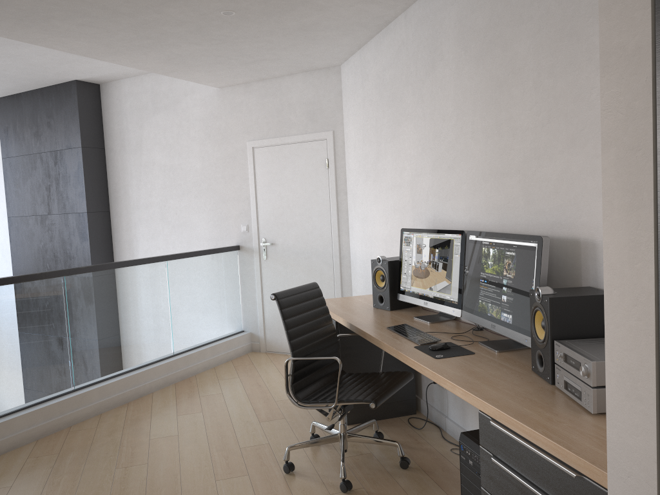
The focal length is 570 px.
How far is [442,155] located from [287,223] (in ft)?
7.97

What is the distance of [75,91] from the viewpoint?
6.38 meters

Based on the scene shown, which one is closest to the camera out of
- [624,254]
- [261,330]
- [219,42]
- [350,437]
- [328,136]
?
[624,254]

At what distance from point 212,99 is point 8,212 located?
3292 mm

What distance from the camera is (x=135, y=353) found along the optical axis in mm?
4676

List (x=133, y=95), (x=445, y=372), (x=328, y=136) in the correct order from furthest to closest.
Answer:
(x=133, y=95) > (x=328, y=136) > (x=445, y=372)

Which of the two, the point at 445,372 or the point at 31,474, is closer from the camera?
the point at 445,372

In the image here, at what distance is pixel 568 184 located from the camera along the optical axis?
2.36m

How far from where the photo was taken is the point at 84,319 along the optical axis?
14.0ft

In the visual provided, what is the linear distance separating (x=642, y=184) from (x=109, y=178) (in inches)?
251

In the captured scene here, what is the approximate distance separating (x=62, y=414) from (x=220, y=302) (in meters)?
1.91

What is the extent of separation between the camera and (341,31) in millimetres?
4117

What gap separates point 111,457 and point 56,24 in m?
2.74

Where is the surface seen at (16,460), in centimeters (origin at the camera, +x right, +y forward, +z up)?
(-192, 350, -130)

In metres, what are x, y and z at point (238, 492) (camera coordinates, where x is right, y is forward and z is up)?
(-0.47, 2.96, -1.27)

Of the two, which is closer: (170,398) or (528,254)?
(528,254)

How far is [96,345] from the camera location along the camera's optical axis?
4.35 meters

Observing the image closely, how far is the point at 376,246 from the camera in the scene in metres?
4.59

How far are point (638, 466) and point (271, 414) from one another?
9.94 ft

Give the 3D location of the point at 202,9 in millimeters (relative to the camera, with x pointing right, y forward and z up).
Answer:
(-787, 3535, 1469)

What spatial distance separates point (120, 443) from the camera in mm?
3681

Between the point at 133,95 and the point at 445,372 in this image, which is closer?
the point at 445,372

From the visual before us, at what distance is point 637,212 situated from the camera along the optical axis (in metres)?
1.27
